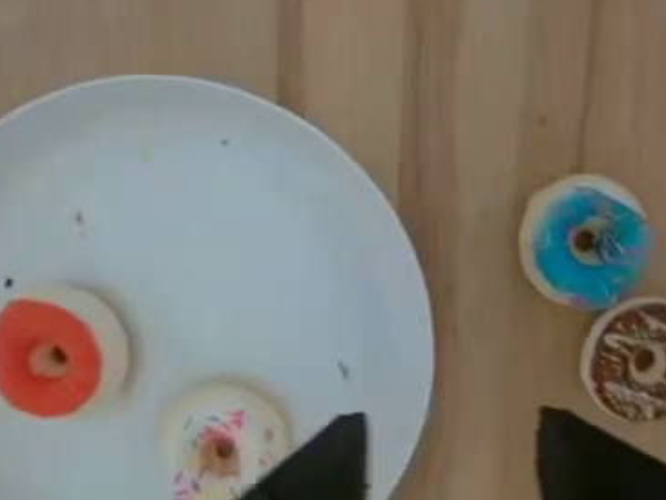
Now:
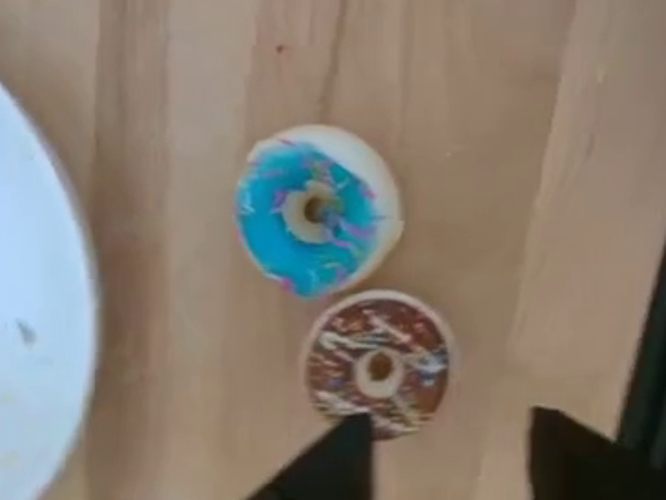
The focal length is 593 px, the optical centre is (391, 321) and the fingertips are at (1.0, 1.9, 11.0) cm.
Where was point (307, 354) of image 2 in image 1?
[592, 355]
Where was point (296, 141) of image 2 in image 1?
[582, 186]
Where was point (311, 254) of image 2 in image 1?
[598, 274]
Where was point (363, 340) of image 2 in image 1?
[640, 337]
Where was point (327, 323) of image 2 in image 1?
[608, 327]
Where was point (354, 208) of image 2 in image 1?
[628, 234]
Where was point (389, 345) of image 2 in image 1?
[659, 339]
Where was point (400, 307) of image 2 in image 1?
[665, 308]
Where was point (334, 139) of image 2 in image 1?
[603, 183]
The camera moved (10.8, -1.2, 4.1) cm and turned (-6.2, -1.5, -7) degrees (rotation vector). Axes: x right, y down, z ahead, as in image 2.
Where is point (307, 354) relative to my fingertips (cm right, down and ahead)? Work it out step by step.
Match in image 1: (592, 355)
Lens distortion: small
Without the rotation = (592, 355) rotated by (6.2, 1.5, 7) degrees = (607, 316)
Shift in x = 607 - 307 = 300 px
Pixels from centre = 607 - 391 = 216 px
Depth = (focal length × move right - pixels from centre × move ahead) / shift = (593 × 10.8 - 216 × 4.1) / 300 = (6404.4 - 885.6) / 300 = 5518.8 / 300 = 18.4 cm
Right of the camera = (x - centre x) × depth / focal length = (307 - 391) × 18.4 / 593 = -2.6 cm
Down from the camera = (y - centre y) × depth / focal length = (354 - 321) × 18.4 / 593 = 1.0 cm
Offset = (right, down, depth) - fingertips = (-2.6, 1.0, 18.4) - (1.0, 1.9, 11.0) = (-3.6, -0.9, 7.4) cm
Between the fingers? no
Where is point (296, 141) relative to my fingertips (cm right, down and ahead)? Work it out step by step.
Match in image 1: (582, 186)
Lens distortion: small
Without the rotation = (582, 186) rotated by (6.2, 1.5, 7) degrees = (625, 142)
Shift in x = 625 - 296 = 329 px
Pixels from centre = 625 - 391 = 234 px
Depth = (focal length × move right - pixels from centre × move ahead) / shift = (593 × 10.8 - 234 × 4.1) / 329 = (6404.4 - 959.4) / 329 = 5445 / 329 = 16.6 cm
Right of the camera = (x - centre x) × depth / focal length = (296 - 391) × 16.6 / 593 = -2.7 cm
Down from the camera = (y - centre y) × depth / focal length = (141 - 321) × 16.6 / 593 = -5.0 cm
Offset = (right, down, depth) - fingertips = (-2.7, -5.0, 16.6) - (1.0, 1.9, 11.0) = (-3.7, -6.9, 5.6) cm
Between the fingers? no
